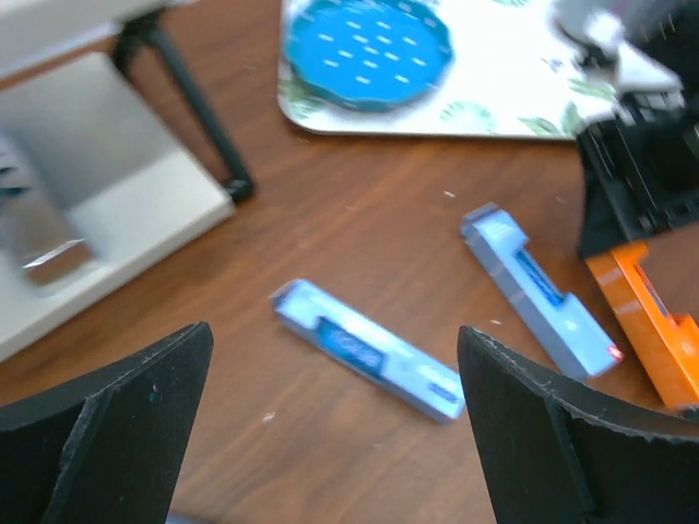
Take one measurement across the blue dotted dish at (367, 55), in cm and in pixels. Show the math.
Real span ≈ 19.0 cm
Opposite edges: (286, 55), (452, 55)
Span in pixels = 452 - 286 = 166 px
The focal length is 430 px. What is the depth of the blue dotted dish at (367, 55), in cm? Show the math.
Depth = focal length * real span / span in pixels = 430 * 19.0 / 166 = 49.2 cm
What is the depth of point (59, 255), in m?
0.311
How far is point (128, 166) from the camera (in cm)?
39.1
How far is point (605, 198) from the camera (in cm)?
33.5
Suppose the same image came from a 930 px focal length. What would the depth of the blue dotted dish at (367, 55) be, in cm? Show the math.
Depth = focal length * real span / span in pixels = 930 * 19.0 / 166 = 106.4 cm
